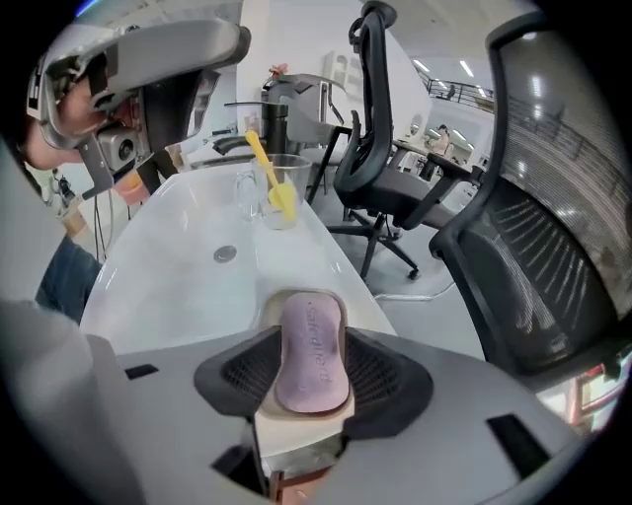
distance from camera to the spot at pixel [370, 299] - 15.6 cm.
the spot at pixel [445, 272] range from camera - 85.7 cm.
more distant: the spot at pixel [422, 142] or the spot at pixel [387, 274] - The spot at pixel [422, 142].
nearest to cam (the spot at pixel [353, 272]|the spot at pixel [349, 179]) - The spot at pixel [353, 272].
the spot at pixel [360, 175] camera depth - 45.3 cm.
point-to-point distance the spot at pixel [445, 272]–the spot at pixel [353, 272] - 112.7 cm.
